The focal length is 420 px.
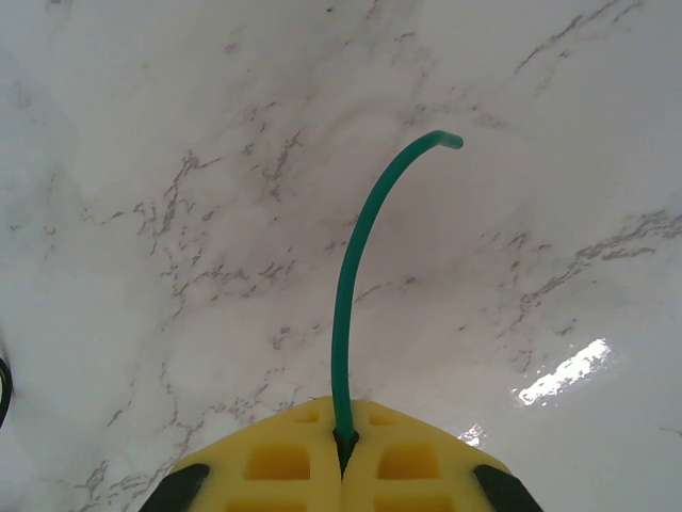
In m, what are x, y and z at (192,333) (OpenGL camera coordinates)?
(-0.049, -0.024, -0.137)

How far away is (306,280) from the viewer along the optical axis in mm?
128

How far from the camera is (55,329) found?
14.7 centimetres

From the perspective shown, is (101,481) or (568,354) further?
(101,481)

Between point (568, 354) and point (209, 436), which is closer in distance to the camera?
point (568, 354)

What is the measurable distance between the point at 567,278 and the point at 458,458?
71mm

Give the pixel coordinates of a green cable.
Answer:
(350, 267)

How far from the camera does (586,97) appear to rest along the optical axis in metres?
0.110

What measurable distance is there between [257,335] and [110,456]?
7.4 cm

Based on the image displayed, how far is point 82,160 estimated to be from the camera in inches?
5.41

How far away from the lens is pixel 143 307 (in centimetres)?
13.9

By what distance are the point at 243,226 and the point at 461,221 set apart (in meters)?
0.065

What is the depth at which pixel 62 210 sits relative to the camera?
0.141 meters

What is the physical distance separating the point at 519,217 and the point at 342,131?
0.055m

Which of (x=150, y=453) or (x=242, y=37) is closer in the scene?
(x=242, y=37)

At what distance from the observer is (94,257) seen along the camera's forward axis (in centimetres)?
14.1

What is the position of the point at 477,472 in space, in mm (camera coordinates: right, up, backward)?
(20, -32, -62)

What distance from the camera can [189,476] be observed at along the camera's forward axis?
2.43 inches
